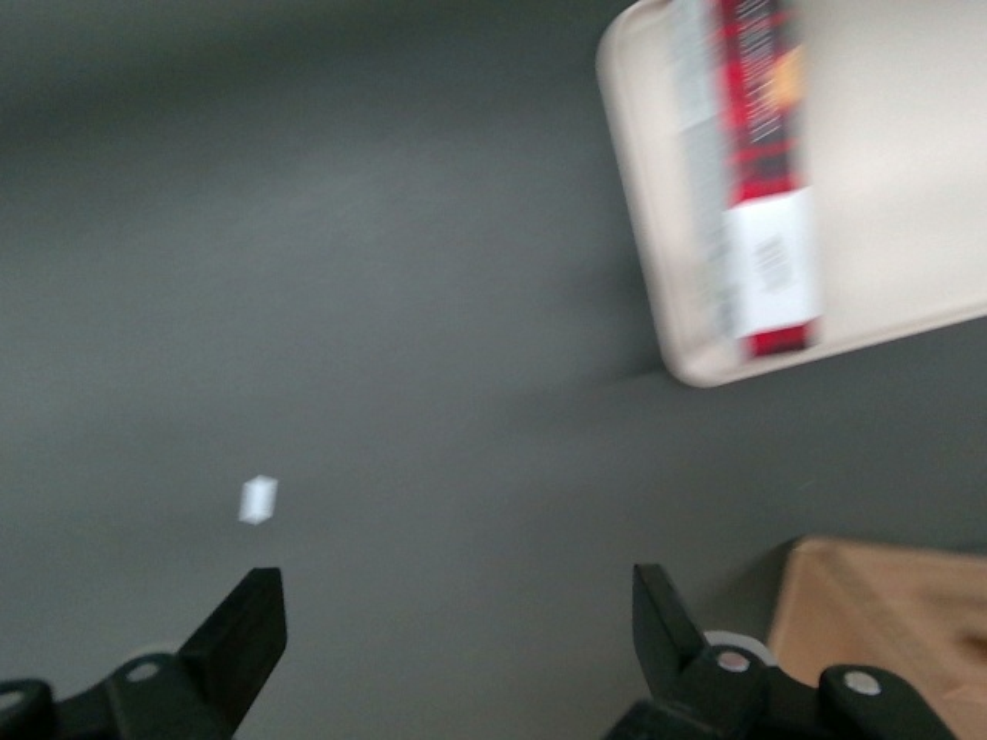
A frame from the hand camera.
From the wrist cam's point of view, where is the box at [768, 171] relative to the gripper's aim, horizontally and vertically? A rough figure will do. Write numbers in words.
Right by one hundred sixty millimetres / up by one hundred thirty-five millimetres
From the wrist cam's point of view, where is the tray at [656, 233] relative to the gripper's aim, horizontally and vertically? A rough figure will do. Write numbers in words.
Right by one hundred twenty-six millimetres / up by one hundred ten millimetres
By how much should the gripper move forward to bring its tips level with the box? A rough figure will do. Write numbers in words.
One hundred eighty-two millimetres
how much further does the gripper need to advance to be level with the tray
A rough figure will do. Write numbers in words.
Two hundred eighty millimetres
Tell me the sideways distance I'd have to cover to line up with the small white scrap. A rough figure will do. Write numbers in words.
Left by one hundred eighty-six millimetres
